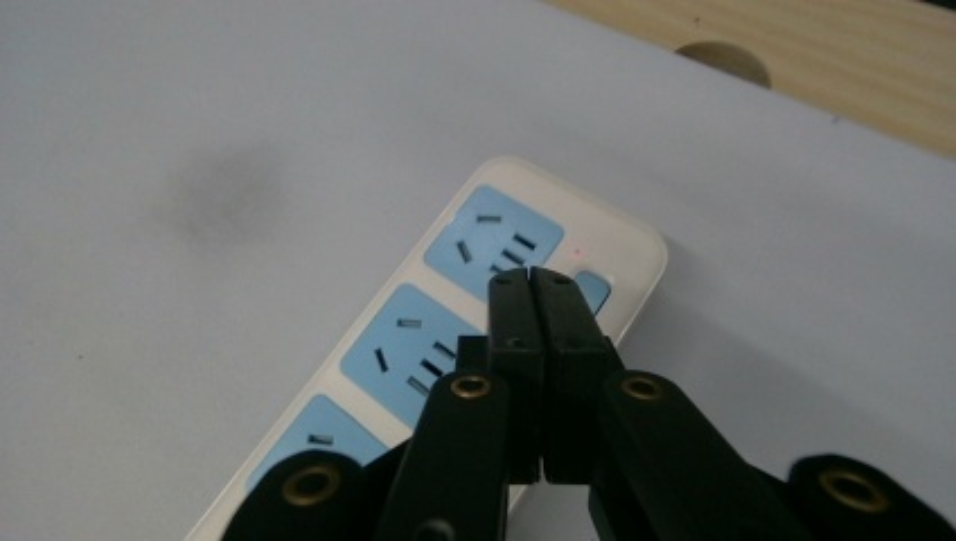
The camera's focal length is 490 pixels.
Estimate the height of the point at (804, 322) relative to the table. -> 0.0 cm
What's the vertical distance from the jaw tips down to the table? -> 6.2 cm
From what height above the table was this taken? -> 17.0 cm
